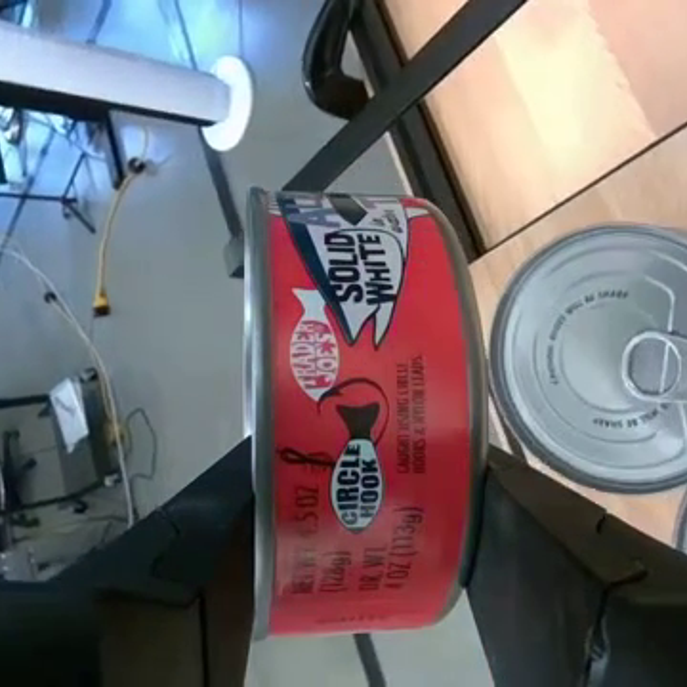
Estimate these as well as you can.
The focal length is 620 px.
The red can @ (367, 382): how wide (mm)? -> Approximately 35 millimetres.
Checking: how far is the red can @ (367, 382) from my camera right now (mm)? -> 87 millimetres from the camera.
